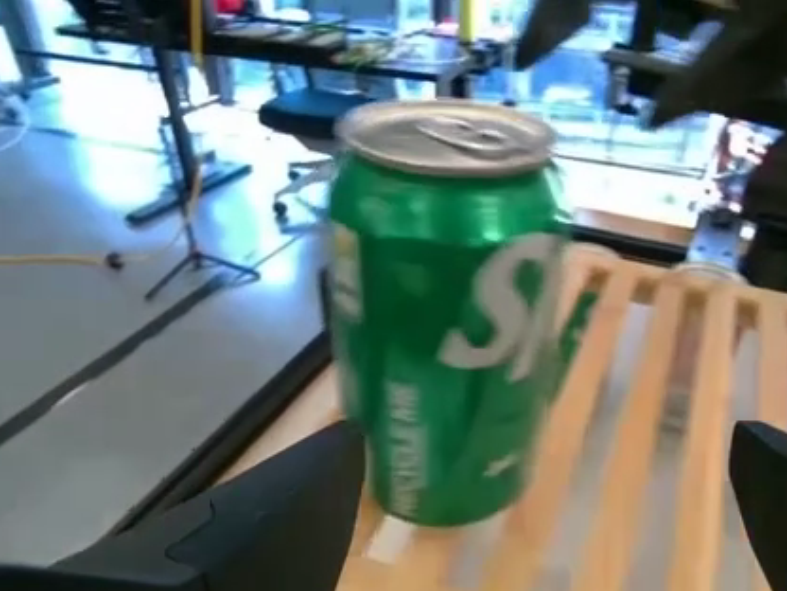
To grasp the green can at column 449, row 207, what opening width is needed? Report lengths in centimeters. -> 6.3
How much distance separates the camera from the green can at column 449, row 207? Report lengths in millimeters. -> 141
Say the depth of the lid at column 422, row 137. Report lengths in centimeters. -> 15.0
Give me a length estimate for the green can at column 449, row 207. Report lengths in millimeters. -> 126
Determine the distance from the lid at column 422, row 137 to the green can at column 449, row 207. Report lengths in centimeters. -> 2.3
